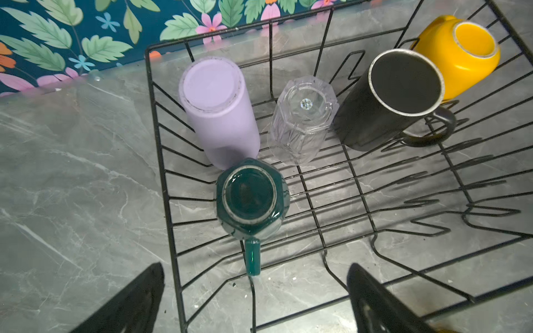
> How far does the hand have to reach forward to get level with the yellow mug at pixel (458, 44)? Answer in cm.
17.7 cm
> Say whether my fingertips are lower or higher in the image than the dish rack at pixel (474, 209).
lower
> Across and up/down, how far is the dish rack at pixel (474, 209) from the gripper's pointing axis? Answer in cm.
34.1 cm right; 9.4 cm down
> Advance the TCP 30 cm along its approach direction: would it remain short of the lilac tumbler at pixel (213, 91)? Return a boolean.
false
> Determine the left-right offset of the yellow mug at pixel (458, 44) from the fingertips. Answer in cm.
22.6 cm right
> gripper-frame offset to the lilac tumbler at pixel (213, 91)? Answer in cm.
3.5 cm left; 7.0 cm up; 11.5 cm forward
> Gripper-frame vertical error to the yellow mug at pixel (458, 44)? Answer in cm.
11.0 cm up
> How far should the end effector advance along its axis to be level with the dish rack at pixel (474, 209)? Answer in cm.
16.4 cm
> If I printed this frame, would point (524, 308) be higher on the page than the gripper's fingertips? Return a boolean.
false
